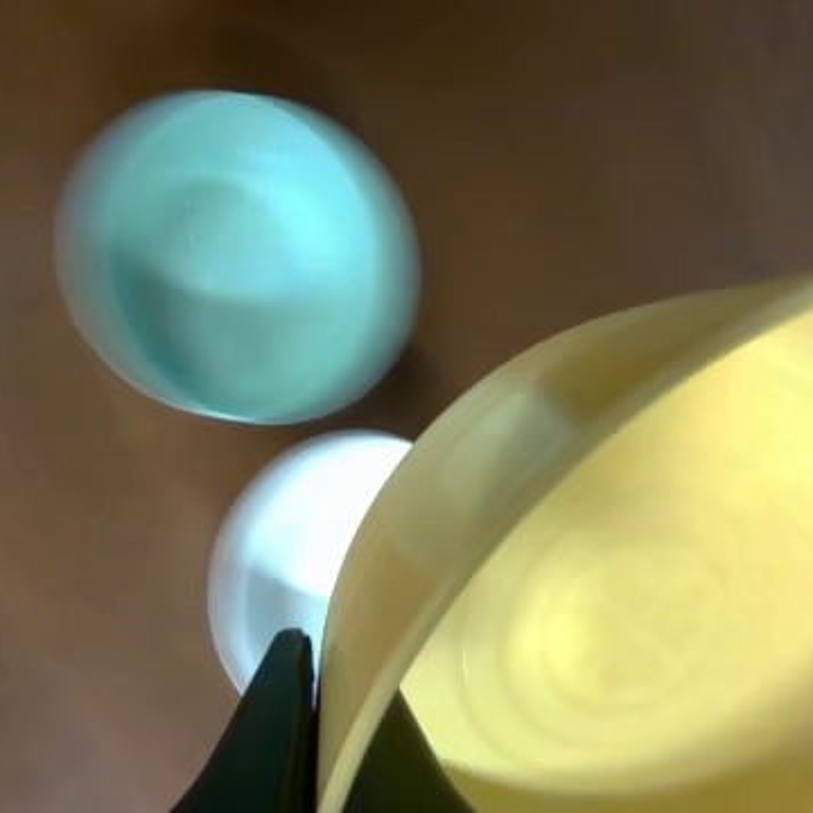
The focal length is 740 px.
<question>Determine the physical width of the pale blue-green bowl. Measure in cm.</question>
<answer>16 cm</answer>
